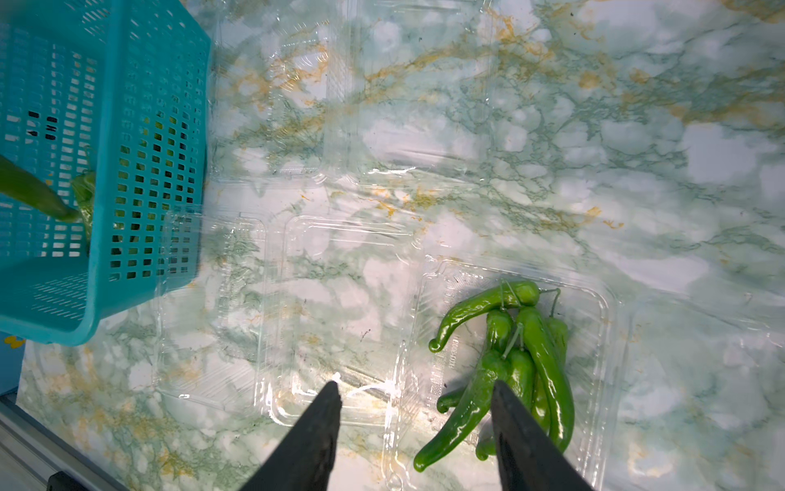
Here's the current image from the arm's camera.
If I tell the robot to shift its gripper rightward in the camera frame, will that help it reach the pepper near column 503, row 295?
yes
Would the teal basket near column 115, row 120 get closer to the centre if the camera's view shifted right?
no
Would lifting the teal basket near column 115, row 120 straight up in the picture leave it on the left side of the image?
yes
